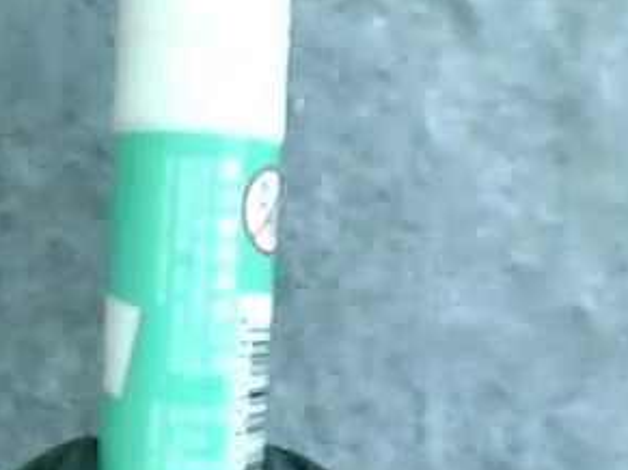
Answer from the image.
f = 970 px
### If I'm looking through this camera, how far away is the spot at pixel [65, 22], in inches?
6.3 inches

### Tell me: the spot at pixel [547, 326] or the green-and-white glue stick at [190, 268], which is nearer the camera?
The green-and-white glue stick at [190, 268]

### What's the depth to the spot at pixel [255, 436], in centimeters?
11.9 centimeters

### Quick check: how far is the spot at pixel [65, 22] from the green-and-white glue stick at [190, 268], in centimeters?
6.5 centimeters

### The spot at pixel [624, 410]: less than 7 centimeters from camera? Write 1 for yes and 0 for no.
0

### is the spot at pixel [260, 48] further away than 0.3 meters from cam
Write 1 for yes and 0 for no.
0

